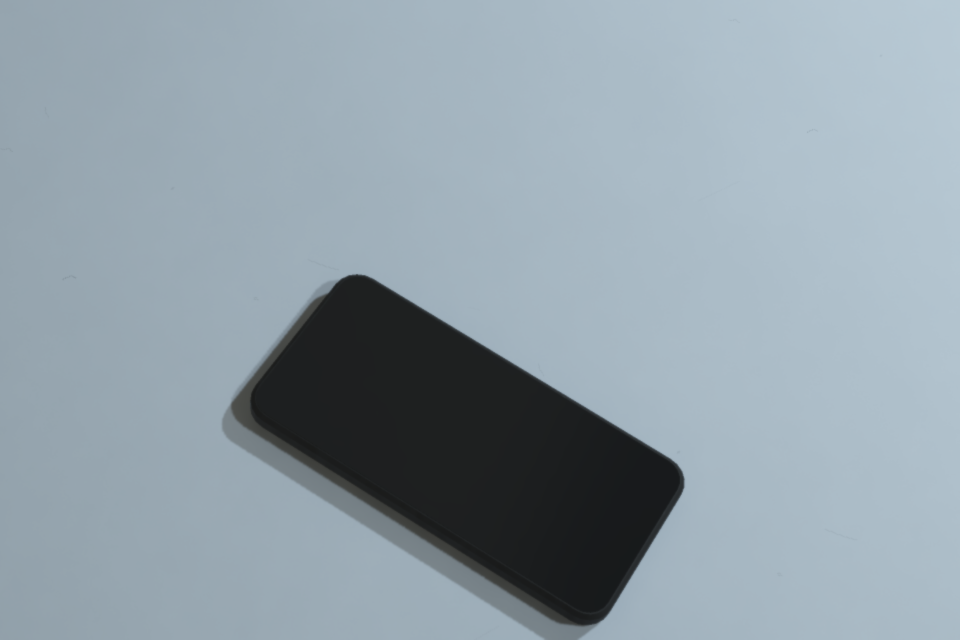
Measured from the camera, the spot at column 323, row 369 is 24.1 inches away.
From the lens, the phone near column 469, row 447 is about 23.8 inches away.
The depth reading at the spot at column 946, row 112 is 28.1 inches.
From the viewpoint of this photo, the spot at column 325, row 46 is 27.1 inches away.
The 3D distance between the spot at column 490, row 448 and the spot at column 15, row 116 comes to 8.5 inches.
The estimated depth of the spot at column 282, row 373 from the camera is 23.9 inches.
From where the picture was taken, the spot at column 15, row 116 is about 25.7 inches away.
